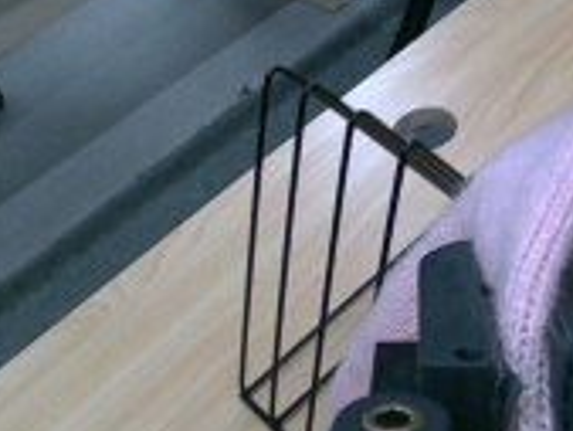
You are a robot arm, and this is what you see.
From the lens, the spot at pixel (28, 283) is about 1464 millimeters away.
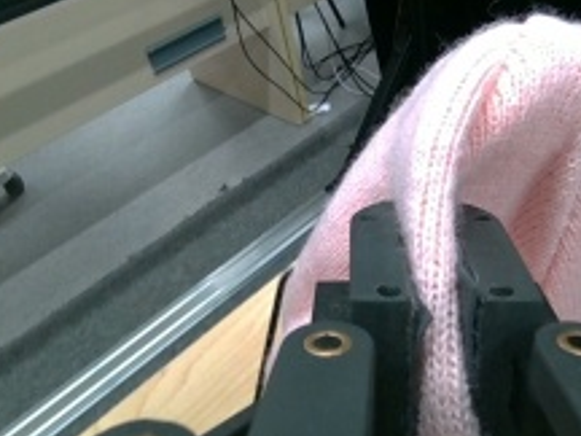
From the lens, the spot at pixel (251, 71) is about 1774 millimeters away.
